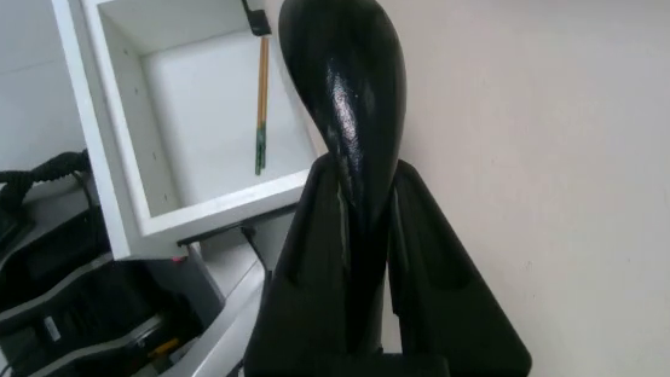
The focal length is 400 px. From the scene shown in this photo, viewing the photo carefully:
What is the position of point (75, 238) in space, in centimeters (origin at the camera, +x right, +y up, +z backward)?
(-51.4, -9.9, -77.9)

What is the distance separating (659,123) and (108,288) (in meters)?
0.873

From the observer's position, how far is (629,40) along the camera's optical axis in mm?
264

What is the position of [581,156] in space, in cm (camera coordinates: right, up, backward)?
(15.1, 2.0, -24.3)

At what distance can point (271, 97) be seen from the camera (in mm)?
647

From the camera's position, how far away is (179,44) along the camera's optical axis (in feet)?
2.059

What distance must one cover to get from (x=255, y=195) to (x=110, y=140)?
7.35 inches

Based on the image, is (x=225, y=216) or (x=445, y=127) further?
(x=225, y=216)

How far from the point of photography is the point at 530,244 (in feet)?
0.750

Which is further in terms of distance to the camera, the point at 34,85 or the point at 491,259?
the point at 34,85

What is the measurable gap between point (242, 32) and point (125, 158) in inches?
11.60

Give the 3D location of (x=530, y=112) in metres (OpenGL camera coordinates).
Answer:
(0.120, 0.047, -0.242)

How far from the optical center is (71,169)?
2.519ft

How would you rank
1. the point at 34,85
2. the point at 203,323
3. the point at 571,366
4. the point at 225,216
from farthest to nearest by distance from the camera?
the point at 34,85, the point at 203,323, the point at 225,216, the point at 571,366

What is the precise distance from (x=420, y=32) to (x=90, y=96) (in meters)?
0.405

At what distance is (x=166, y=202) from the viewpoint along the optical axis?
0.554 m

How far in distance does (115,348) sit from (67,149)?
1.817 ft

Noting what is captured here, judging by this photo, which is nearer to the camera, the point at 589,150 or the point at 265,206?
the point at 589,150

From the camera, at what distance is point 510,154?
0.773 feet

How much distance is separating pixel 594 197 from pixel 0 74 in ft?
4.455

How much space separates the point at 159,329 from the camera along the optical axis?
2.667 ft

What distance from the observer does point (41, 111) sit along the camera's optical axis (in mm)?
1028

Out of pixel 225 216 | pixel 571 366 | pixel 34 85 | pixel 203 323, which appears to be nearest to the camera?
pixel 571 366
